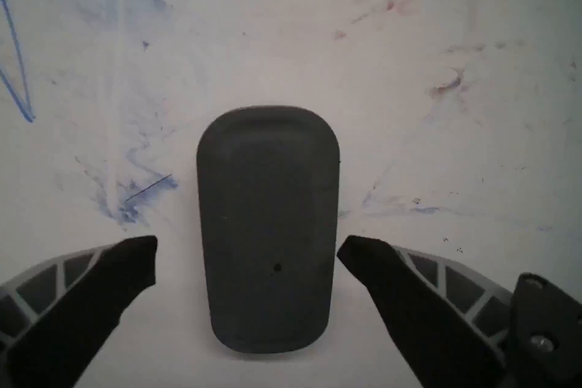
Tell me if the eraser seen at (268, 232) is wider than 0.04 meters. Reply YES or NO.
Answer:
YES
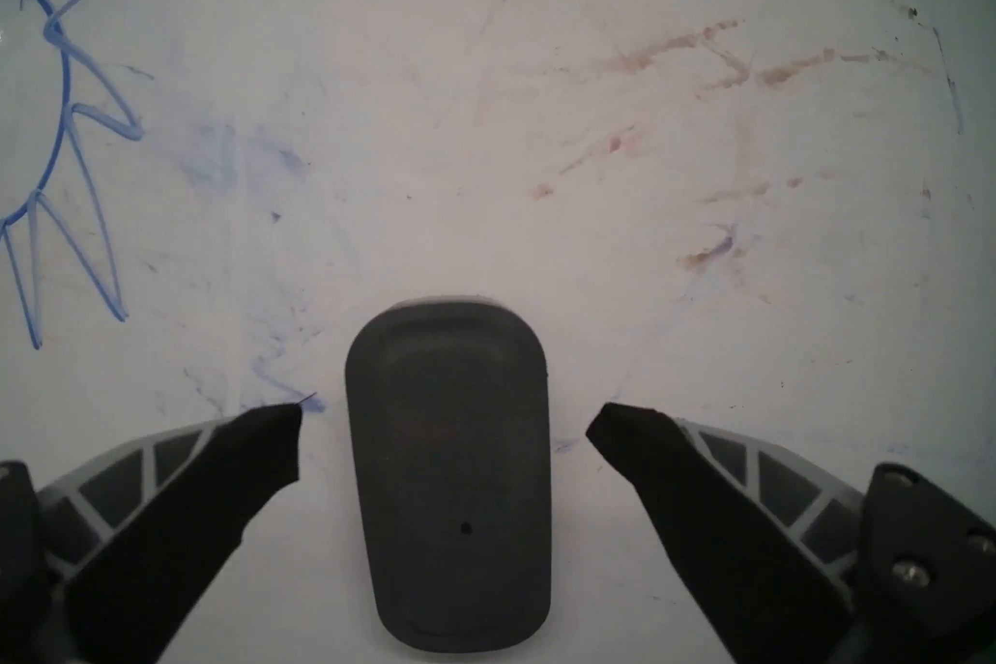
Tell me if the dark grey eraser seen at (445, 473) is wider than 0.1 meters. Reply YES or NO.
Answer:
NO
